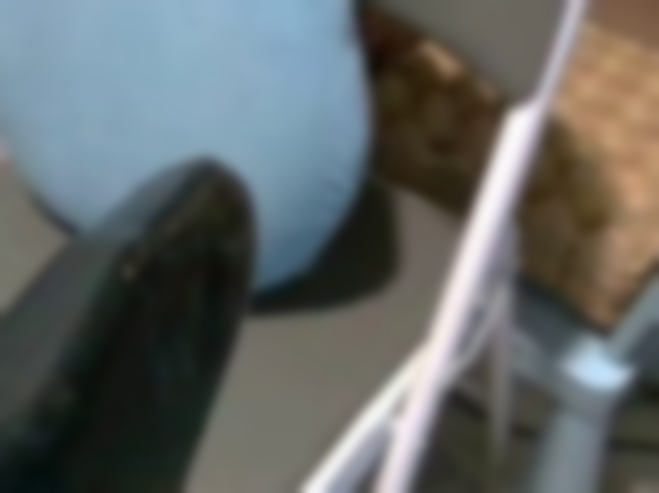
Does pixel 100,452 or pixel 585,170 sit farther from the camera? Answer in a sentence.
Looking at pixel 100,452 and pixel 585,170, the one further back is pixel 585,170.
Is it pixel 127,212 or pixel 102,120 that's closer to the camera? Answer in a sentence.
Between pixel 127,212 and pixel 102,120, the one closer to the camera is pixel 127,212.
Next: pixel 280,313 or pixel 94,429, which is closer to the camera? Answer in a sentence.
Between pixel 280,313 and pixel 94,429, the one that comes first in depth is pixel 94,429.
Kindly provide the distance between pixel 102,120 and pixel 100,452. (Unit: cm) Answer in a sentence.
In the real scene, pixel 102,120 and pixel 100,452 are separated by 49.7 cm, point to point.
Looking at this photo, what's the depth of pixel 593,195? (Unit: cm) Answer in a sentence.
Pixel 593,195 lies at roughly 65.9 cm from the camera.
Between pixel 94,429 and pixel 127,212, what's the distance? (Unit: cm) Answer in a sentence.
Pixel 94,429 and pixel 127,212 are 2.4 cm apart.
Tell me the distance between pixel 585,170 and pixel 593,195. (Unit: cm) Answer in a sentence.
The vector from pixel 585,170 to pixel 593,195 has a length of 2.9 cm.
